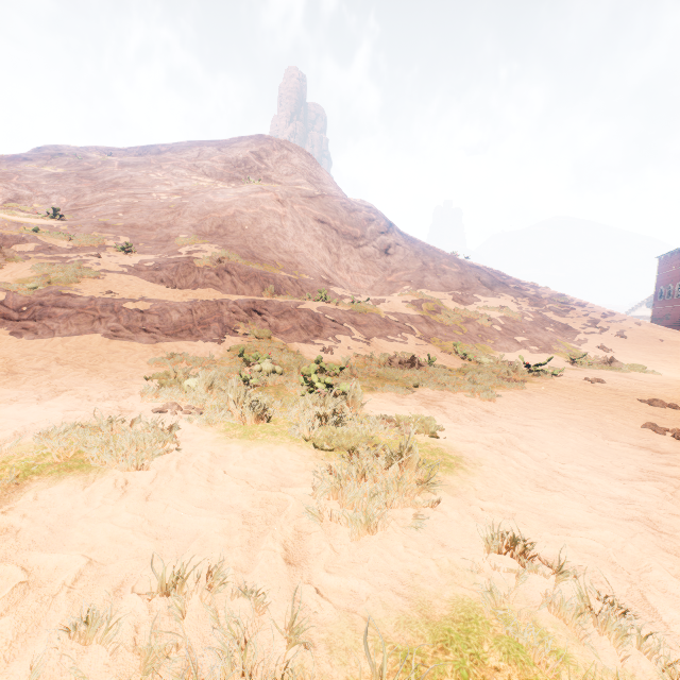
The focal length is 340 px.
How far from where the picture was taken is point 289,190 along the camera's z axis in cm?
2236

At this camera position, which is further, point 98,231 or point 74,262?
point 98,231

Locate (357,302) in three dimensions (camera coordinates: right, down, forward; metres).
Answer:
(0.75, -1.61, 14.48)

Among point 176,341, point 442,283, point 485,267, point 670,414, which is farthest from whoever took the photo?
point 485,267

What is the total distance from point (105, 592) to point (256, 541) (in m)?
0.72

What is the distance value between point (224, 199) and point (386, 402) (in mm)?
17879

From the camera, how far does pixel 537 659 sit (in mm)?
1360

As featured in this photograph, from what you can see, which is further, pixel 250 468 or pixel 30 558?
pixel 250 468

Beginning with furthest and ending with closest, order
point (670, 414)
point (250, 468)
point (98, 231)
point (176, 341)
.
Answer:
1. point (98, 231)
2. point (176, 341)
3. point (670, 414)
4. point (250, 468)

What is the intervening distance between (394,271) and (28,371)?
19293mm

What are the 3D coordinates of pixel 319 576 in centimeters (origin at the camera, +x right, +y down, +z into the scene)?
(-11, 120, 173)

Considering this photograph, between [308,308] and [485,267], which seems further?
[485,267]

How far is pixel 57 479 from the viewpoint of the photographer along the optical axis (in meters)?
2.46

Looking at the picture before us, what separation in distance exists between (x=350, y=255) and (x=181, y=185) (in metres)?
12.9

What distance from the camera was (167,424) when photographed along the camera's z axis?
3779 millimetres

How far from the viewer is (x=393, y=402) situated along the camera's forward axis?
5.60m

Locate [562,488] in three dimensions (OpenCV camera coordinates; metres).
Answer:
(1.88, 1.25, 2.88)

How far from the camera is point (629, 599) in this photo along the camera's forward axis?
1.72m

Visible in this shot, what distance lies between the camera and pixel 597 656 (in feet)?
4.43

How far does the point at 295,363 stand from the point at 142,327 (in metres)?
4.26

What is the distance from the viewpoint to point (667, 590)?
70.7 inches

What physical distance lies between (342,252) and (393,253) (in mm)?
4175

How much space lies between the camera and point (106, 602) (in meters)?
1.48
